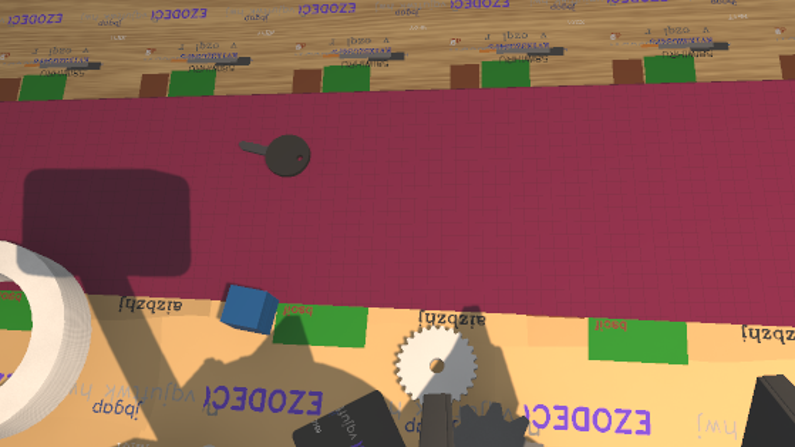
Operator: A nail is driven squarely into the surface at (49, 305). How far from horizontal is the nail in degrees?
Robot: 90°
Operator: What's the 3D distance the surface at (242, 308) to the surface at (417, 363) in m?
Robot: 0.100 meters
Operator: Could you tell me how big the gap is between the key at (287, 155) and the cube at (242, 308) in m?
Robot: 0.076 meters
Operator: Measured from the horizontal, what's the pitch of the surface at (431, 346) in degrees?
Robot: 0°
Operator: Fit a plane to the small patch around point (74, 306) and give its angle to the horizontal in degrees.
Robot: 90°
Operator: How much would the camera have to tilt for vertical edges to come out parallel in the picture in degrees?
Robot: 68°
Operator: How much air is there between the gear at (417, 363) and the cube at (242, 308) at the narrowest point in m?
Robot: 0.076 meters
